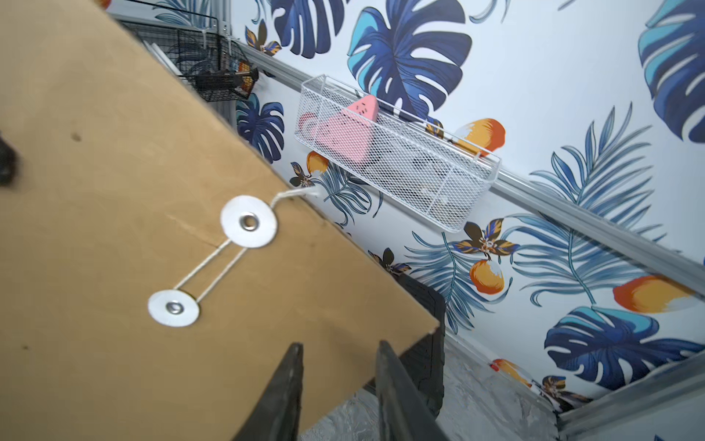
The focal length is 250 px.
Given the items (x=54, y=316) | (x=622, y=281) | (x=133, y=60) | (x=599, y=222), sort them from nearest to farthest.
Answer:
(x=133, y=60)
(x=54, y=316)
(x=599, y=222)
(x=622, y=281)

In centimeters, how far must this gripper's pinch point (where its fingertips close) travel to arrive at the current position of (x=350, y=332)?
4.0

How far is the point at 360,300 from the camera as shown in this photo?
0.13m

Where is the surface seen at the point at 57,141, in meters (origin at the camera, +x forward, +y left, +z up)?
(0.097, 0.112, 0.027)

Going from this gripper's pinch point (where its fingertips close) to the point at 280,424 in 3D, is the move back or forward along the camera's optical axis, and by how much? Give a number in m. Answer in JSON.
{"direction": "back", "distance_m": 0.032}

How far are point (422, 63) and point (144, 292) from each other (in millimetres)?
540

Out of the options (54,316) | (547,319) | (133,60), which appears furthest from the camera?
(547,319)

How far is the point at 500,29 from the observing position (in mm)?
404

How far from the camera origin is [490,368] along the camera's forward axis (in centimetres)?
63.4

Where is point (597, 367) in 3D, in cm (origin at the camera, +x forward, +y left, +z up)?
(53.2, -55.2, -30.5)

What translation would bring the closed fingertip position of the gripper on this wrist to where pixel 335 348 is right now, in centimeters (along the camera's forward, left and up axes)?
(4.2, 0.4, -1.8)

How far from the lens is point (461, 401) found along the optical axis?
544 millimetres

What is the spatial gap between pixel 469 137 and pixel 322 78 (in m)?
0.34

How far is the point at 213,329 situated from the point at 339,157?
41.5cm

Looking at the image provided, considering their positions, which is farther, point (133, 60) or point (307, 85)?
point (307, 85)

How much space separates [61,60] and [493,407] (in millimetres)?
791

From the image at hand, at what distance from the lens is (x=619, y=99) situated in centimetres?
36.9

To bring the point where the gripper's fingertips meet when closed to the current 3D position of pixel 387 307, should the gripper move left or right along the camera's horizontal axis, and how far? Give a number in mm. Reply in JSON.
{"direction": "right", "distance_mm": 23}

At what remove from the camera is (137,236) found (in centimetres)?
11.2

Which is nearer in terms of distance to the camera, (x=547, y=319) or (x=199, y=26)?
(x=547, y=319)

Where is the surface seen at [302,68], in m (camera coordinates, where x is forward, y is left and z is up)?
(0.618, 0.098, 0.343)

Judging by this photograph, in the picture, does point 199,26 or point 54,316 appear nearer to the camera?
point 54,316

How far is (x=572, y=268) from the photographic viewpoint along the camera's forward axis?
0.48 meters

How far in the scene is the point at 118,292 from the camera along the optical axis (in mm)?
123

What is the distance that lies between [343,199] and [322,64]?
0.33 meters

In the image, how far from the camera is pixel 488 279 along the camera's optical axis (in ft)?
1.91

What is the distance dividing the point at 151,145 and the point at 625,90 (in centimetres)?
57.9
